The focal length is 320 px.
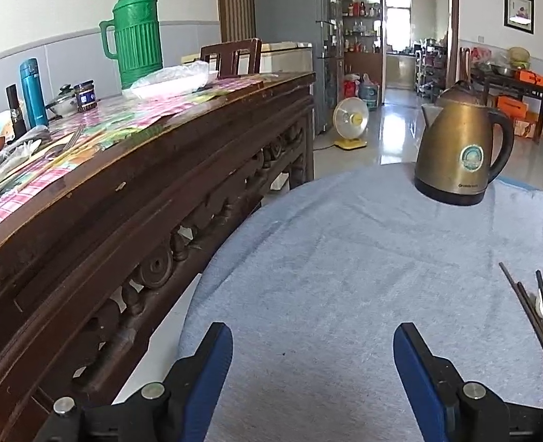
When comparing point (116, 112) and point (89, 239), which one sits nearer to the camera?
point (89, 239)

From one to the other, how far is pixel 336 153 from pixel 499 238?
6.996 ft

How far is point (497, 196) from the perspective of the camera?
1.828ft

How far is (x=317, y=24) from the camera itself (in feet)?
7.983

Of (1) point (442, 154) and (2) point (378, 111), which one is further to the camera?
(2) point (378, 111)

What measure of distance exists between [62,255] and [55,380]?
4.55 inches

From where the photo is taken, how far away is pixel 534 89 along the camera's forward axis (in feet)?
8.568

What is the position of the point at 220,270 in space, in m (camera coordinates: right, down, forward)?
(-0.073, 0.069, 0.445)

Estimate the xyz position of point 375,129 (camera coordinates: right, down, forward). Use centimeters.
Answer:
(103.4, -94.6, 303.1)

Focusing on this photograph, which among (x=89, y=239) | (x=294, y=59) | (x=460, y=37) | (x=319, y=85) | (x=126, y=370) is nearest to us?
(x=89, y=239)

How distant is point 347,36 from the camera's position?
3881 millimetres

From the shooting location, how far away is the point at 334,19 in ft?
9.647

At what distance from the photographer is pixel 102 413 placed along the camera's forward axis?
0.067 m

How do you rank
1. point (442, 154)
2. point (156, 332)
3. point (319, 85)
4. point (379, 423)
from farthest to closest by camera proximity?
point (319, 85)
point (442, 154)
point (156, 332)
point (379, 423)

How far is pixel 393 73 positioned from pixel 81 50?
4297 millimetres

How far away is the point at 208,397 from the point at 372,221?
476mm

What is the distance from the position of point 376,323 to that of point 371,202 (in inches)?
11.35

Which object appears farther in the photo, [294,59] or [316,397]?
[294,59]

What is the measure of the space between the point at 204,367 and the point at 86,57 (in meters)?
1.585

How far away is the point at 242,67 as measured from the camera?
127.7 centimetres

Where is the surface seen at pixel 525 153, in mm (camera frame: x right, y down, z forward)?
(2625, -791, 2506)

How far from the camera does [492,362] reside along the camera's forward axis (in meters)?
0.255

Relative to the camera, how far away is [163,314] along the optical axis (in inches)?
14.95
